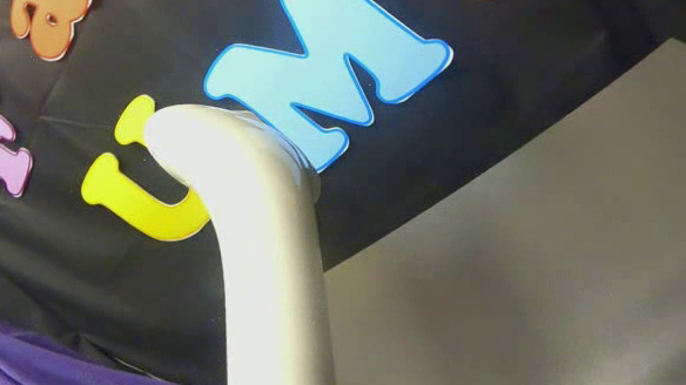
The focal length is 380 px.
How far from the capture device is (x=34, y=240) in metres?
0.77

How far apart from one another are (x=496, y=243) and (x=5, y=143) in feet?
3.32

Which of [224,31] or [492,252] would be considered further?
[224,31]

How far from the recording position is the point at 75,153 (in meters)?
0.69

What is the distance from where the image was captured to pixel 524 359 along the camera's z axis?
0.730 ft

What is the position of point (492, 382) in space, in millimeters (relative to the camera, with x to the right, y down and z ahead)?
(112, 148, 227)

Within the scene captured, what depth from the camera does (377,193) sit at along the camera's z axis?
72.2cm

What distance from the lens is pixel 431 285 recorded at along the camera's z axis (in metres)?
0.34

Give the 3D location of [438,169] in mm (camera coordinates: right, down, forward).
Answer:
(176, -50, 692)

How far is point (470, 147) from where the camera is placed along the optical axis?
0.67m

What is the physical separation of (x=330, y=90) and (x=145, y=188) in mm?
444

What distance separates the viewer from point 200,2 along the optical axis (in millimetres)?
556

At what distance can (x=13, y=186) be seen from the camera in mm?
705

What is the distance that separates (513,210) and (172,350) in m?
1.00

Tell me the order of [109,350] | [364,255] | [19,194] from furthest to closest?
[109,350], [19,194], [364,255]

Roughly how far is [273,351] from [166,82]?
2.206 feet

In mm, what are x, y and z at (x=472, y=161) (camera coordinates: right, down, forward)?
(238, -68, 678)

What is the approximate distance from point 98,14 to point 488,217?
75.1 centimetres

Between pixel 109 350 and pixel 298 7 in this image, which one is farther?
pixel 109 350

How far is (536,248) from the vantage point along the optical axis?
28.2 centimetres

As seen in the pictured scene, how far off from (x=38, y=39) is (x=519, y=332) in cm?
95.7

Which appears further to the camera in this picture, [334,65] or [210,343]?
[210,343]

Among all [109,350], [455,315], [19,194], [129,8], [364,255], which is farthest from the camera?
[109,350]
